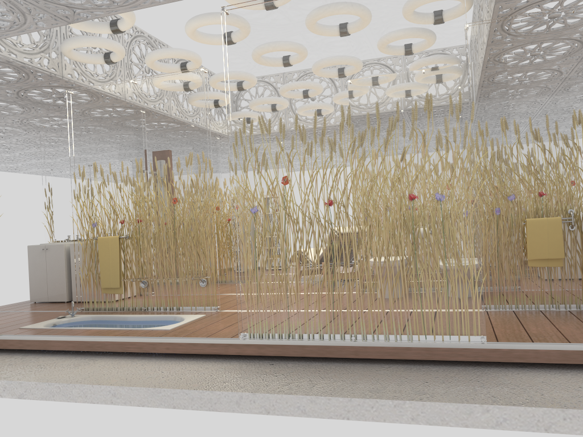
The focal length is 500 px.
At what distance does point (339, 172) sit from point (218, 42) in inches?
116

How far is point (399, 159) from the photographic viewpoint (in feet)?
11.6

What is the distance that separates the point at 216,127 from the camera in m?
8.10

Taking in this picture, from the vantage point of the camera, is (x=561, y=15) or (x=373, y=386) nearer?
(x=373, y=386)

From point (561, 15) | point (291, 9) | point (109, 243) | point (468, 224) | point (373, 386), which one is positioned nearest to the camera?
point (373, 386)

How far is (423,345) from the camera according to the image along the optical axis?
3.51 metres

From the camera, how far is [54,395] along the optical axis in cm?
362

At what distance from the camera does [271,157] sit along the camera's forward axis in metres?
3.83

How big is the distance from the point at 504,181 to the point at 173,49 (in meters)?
4.09

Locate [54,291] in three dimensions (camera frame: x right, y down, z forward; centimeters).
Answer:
(-322, 98, 685)

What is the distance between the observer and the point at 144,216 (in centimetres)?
562

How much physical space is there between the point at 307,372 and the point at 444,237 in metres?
1.33

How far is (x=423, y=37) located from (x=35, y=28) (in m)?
3.46

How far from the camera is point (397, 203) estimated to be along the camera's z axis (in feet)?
11.6

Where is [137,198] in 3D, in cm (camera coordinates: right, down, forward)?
(-172, -22, 565)

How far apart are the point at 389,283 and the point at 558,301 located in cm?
182

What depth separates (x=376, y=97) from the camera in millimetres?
3585

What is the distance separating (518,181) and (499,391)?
2178mm

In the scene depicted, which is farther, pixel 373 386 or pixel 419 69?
pixel 419 69

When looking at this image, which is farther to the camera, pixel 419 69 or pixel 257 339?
pixel 257 339

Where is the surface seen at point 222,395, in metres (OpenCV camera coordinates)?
(-0.44, 1.13, 3.22)

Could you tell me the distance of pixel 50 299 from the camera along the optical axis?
6.87m

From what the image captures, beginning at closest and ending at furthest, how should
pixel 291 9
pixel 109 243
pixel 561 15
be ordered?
pixel 291 9 → pixel 561 15 → pixel 109 243
